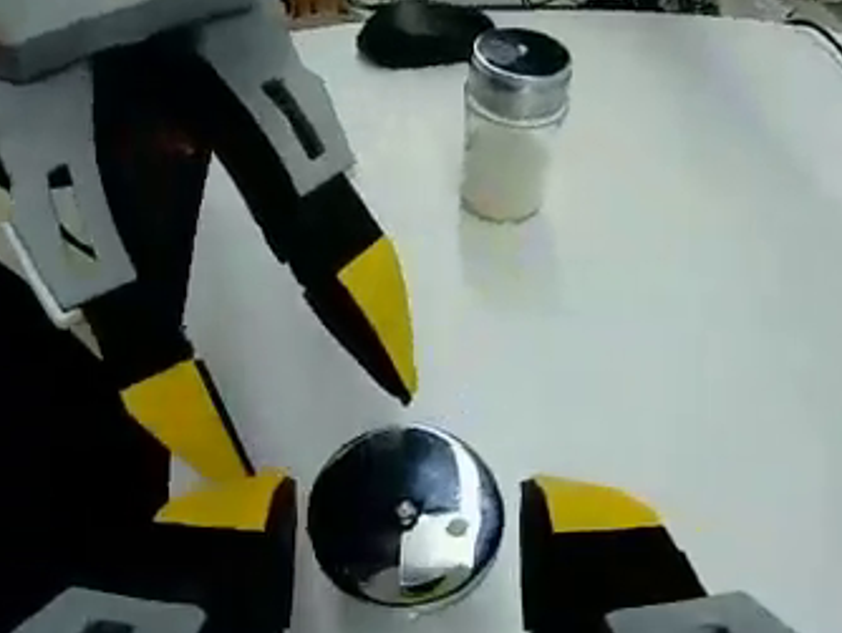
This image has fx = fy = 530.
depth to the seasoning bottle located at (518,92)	20.6 cm
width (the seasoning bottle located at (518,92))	3.9 cm
